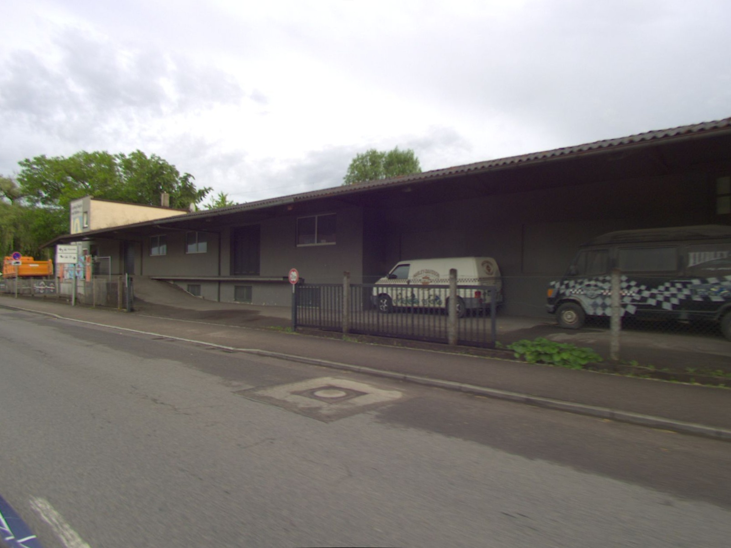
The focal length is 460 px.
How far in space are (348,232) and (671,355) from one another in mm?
12107

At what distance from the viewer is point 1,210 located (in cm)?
4579

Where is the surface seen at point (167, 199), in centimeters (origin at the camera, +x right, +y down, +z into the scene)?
(-1915, -702, 4344)

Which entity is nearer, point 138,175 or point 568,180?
point 568,180

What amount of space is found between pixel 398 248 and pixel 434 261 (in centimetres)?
349

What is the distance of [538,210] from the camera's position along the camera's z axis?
48.5 feet

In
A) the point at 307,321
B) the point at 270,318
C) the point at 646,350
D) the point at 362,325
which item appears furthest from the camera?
the point at 270,318

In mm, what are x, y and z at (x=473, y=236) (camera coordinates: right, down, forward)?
(3810, -1303, 16255)

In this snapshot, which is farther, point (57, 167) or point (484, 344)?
point (57, 167)

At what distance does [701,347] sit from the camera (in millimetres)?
8976

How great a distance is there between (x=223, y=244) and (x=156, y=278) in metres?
8.32

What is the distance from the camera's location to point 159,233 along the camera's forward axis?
83.4 ft

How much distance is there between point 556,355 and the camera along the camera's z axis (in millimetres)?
8088

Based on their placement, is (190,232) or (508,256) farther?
(190,232)

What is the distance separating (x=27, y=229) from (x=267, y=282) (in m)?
41.3

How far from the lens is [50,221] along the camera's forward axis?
153 ft

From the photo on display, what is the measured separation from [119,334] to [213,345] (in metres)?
5.21

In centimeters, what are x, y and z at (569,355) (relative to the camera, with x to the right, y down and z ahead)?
(354, 136, 801)

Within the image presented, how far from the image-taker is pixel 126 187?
164ft

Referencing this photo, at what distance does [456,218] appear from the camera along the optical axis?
54.8 feet

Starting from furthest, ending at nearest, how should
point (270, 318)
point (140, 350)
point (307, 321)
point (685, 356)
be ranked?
point (270, 318), point (307, 321), point (140, 350), point (685, 356)

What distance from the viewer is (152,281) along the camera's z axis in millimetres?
28461

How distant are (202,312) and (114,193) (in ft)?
112
